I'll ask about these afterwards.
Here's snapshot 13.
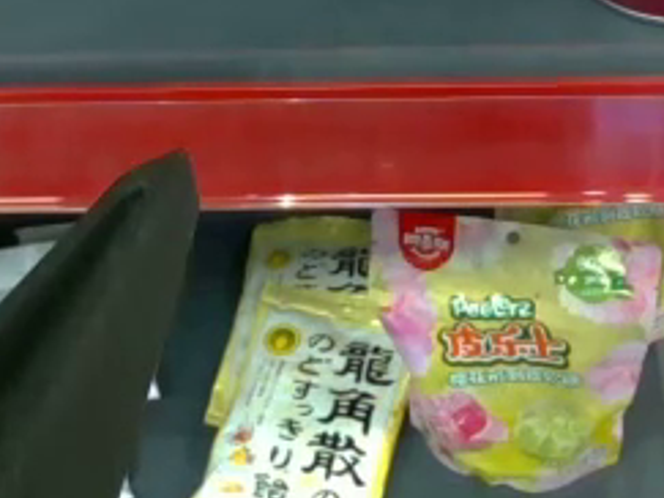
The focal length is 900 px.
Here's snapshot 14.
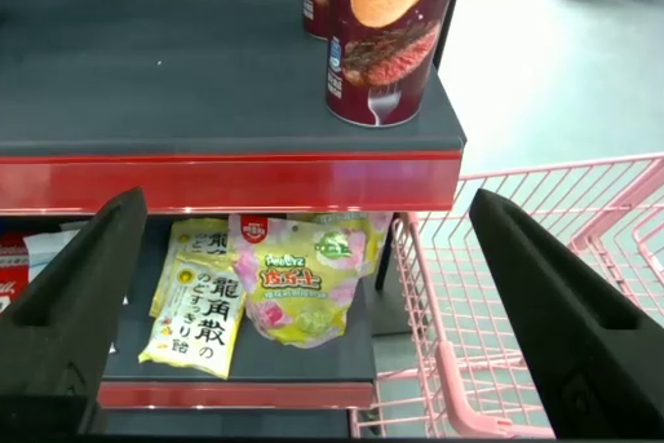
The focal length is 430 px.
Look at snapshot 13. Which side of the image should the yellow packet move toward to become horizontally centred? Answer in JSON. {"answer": "left"}
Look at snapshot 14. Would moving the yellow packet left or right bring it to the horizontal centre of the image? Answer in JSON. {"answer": "right"}
